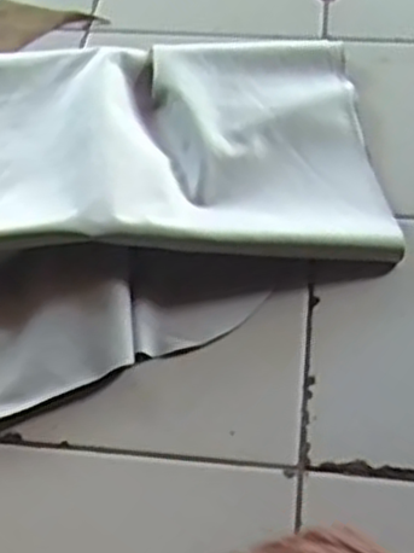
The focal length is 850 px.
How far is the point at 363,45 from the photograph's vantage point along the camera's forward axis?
3.370 feet

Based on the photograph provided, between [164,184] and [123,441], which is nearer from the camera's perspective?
[123,441]

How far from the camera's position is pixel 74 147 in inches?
34.75

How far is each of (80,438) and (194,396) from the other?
0.107 metres

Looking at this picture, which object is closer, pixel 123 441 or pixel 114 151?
pixel 123 441

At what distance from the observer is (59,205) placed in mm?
821

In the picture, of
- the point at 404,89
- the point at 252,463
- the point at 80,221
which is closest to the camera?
the point at 252,463

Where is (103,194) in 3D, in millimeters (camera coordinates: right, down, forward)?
(-98, -76, 812)

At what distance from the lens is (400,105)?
1034mm

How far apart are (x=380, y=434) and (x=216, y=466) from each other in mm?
143

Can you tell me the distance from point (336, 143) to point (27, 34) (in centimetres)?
43.2

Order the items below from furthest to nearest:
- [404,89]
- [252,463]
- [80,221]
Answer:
[404,89]
[80,221]
[252,463]

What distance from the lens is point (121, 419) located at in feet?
2.414

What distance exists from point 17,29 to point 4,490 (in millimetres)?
645

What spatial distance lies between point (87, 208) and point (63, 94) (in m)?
0.207

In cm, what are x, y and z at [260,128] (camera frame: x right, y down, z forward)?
(5.7, -15.8, 94.1)

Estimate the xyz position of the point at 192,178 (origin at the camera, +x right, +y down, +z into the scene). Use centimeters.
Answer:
(-1.5, -10.1, 90.1)

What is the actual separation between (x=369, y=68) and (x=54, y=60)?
1.202 ft

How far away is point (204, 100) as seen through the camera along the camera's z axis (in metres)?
0.949

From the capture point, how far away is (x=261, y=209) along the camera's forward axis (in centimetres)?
88.2

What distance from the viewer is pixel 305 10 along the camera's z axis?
1.132 m

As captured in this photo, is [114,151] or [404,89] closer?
[114,151]

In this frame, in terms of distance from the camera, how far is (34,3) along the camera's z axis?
114.1 cm
